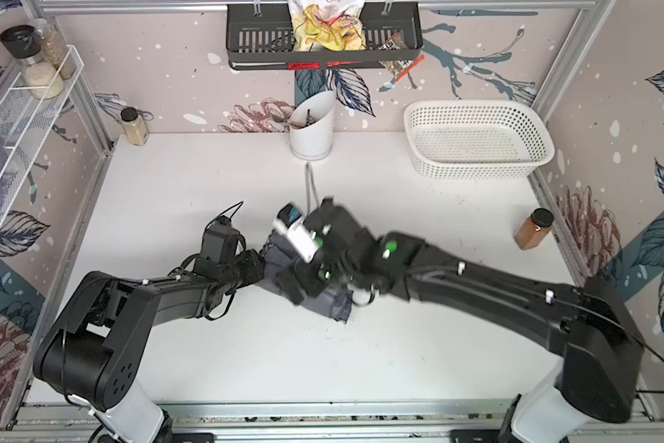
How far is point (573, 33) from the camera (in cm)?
102.0
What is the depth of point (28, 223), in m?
0.951
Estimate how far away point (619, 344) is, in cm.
48.1
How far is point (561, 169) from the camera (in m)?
1.126
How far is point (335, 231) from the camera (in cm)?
59.9
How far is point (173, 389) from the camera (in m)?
0.827
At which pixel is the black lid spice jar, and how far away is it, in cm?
(24, 42), 79.1 cm
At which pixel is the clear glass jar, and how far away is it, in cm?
(54, 50), 86.7 cm
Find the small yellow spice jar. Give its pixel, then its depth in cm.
(135, 124), 118.2 cm
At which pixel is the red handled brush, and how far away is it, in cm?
(390, 85), 117.8 cm
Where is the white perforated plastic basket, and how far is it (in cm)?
(449, 139), 123.1 cm
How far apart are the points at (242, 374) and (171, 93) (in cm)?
72.2
